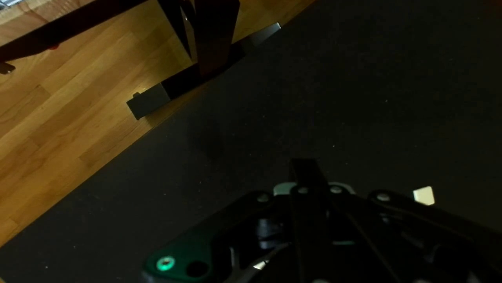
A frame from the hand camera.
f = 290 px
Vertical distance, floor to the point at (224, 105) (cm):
0.0
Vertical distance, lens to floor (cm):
27.2
